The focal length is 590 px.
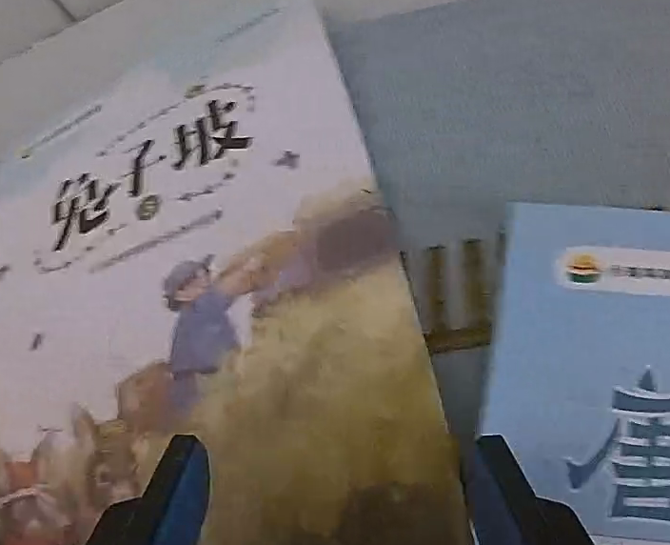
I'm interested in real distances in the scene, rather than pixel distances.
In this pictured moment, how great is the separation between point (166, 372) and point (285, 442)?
0.144 ft

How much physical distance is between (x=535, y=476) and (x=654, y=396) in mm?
32

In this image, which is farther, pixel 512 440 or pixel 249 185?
pixel 249 185

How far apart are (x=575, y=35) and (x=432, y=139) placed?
65mm

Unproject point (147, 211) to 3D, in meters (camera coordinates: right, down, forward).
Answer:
(-0.063, -0.021, 0.191)

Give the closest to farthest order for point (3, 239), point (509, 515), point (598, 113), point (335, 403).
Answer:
1. point (509, 515)
2. point (335, 403)
3. point (598, 113)
4. point (3, 239)

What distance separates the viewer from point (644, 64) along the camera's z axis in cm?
16.1

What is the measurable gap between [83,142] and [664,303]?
0.221 meters

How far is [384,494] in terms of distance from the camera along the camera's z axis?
125 millimetres

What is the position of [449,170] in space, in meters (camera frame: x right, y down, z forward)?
(0.033, -0.030, 0.167)

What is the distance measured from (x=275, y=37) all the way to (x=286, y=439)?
0.153 meters

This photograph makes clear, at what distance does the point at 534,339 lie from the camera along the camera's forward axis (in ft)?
0.428

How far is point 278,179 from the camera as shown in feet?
0.585

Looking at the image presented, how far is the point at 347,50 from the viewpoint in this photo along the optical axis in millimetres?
205

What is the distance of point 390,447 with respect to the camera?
0.130m

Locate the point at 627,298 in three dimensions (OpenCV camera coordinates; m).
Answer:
(0.069, 0.006, 0.126)

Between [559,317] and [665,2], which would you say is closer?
[559,317]

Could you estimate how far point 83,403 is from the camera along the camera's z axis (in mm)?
166

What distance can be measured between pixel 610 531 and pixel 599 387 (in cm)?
3.2

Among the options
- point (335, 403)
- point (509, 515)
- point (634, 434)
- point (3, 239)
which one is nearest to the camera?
point (509, 515)

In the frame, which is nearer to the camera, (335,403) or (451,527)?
(451,527)

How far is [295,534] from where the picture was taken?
128 mm

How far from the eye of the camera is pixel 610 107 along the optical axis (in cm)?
15.8
